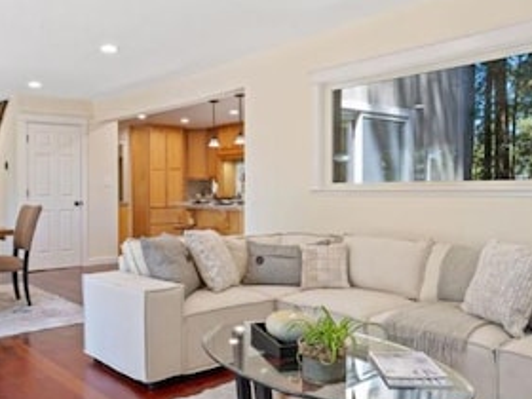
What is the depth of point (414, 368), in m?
2.094
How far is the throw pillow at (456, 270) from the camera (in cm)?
331.8
